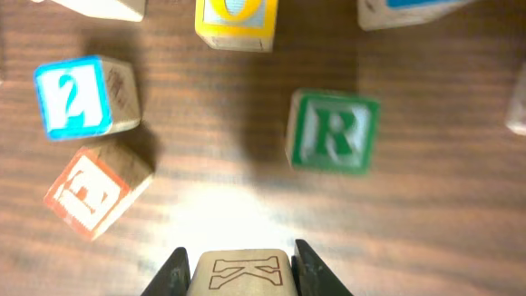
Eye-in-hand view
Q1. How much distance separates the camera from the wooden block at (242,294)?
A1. 7.8 centimeters.

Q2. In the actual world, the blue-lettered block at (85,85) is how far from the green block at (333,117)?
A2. 9.9 centimeters.

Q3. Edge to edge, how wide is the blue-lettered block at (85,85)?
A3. 4.1 centimeters.

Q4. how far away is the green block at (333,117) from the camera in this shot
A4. 11.1 centimeters.

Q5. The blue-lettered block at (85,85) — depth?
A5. 11.9 centimeters.

